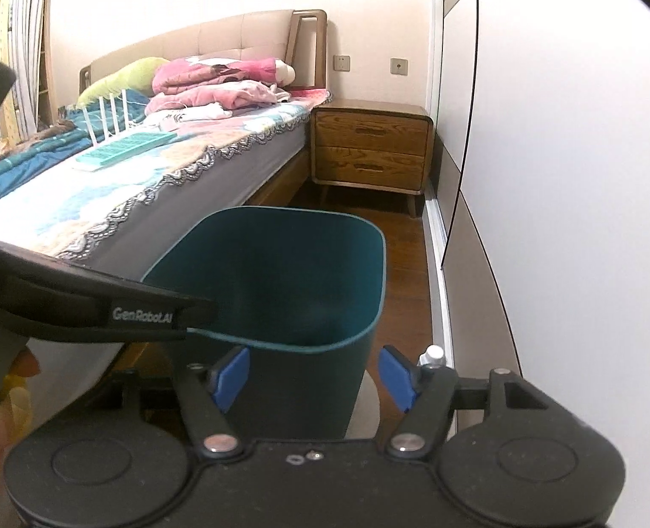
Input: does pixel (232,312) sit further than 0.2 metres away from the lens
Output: Yes.
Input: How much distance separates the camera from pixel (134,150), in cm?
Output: I'd say 56.3 centimetres.
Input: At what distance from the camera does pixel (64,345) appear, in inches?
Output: I'd say 11.3 inches.
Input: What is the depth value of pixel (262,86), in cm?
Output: 96.4 centimetres, roughly.
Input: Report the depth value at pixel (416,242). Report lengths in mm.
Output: Roughly 1169 millimetres.
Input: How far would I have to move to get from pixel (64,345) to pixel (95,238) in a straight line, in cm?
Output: Roughly 14.7 centimetres.
